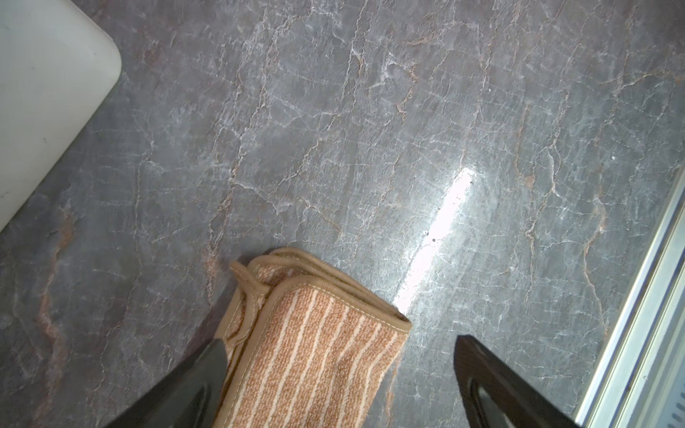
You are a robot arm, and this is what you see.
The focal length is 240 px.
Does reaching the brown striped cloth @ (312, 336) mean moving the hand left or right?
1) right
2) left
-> 2) left
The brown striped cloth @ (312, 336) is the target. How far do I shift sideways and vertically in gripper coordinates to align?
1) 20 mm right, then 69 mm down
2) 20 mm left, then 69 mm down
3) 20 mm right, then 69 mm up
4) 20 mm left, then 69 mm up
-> 2) 20 mm left, then 69 mm down
